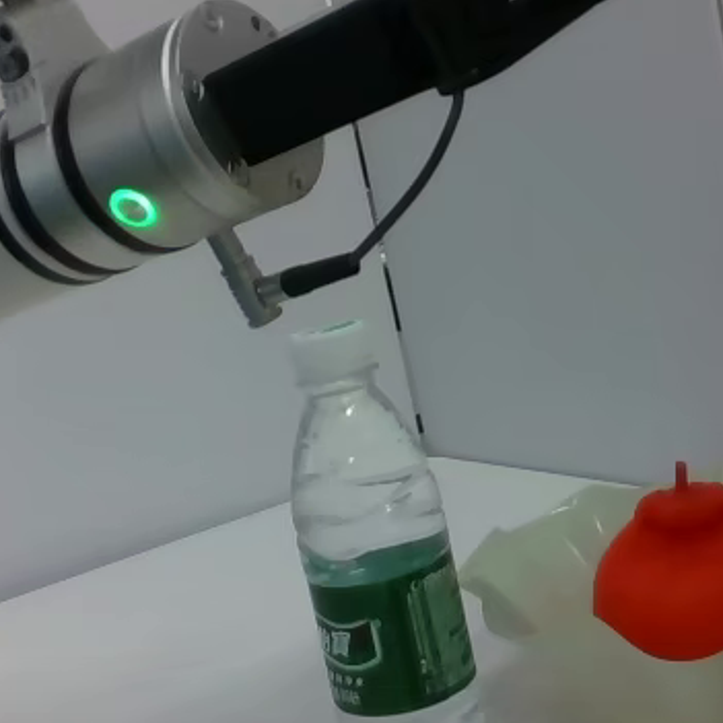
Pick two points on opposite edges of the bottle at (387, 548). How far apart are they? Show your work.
Actual size ≈ 5.8 cm
Opposite edges: (305, 566), (448, 536)
Size in pixels = √((448 - 305)² + (566 - 536)²) = 146 px
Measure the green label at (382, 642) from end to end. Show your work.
Actual size ≈ 5.7 cm
Opposite edges: (325, 657), (463, 622)
Size in pixels = √((463 - 325)² + (657 - 622)²) = 142 px
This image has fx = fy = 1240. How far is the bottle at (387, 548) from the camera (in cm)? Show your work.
Distance = focal length × actual size / size in pixels = 1240 × 5.8 / 146 = 49.3 cm
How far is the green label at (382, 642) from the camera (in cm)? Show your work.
Distance = focal length × actual size / size in pixels = 1240 × 5.7 / 142 = 49.8 cm
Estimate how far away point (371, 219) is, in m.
1.025
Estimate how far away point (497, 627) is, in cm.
51.6
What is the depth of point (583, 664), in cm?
48.9
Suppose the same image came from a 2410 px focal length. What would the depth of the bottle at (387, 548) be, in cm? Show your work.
Distance = focal length × actual size / size in pixels = 2410 × 5.8 / 146 = 95.7 cm
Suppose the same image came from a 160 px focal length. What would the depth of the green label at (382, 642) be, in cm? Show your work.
Distance = focal length × actual size / size in pixels = 160 × 5.7 / 142 = 6.4 cm
